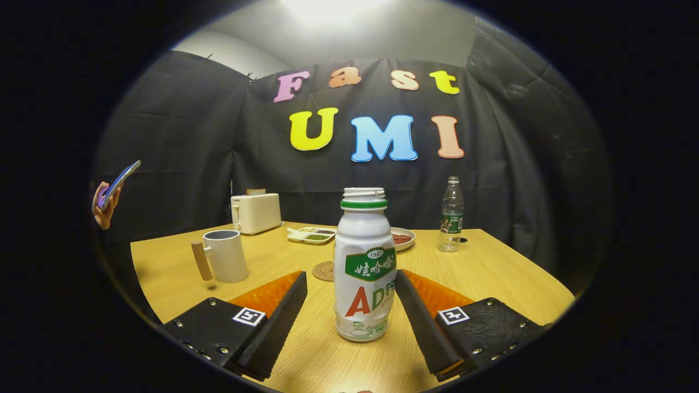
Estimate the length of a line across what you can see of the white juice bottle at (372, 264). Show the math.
Actual span ≈ 5.4 cm
Edges: (333, 264), (396, 264)
Apparent span = 396 - 333 = 63 px
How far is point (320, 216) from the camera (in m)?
1.085
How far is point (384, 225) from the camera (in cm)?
14.4
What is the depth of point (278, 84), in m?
1.093
